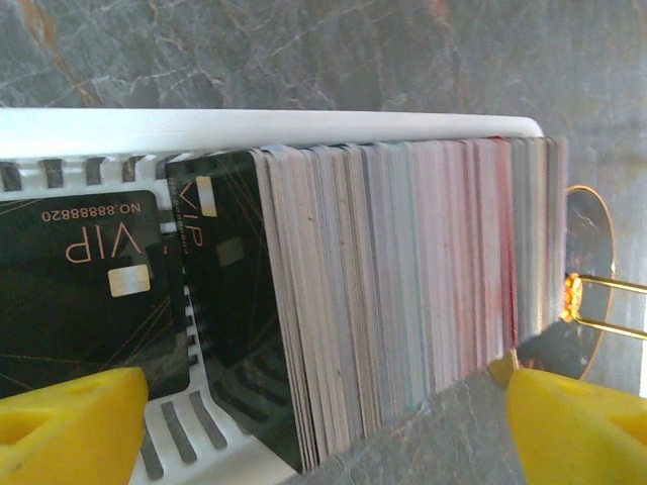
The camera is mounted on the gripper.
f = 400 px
Prompt: Swinging the camera to the right, is the white perforated tray located at (185, 450) lost from view earlier or later than the middle of the current shot?
Response: earlier

Prompt: Sliding the camera sideways to centre the dark credit card located at (86, 302), which way should it move, left or right?
Response: left

Prompt: After flipping this image so left swaps with right, is the dark credit card located at (86, 302) on the right or left?
Response: right

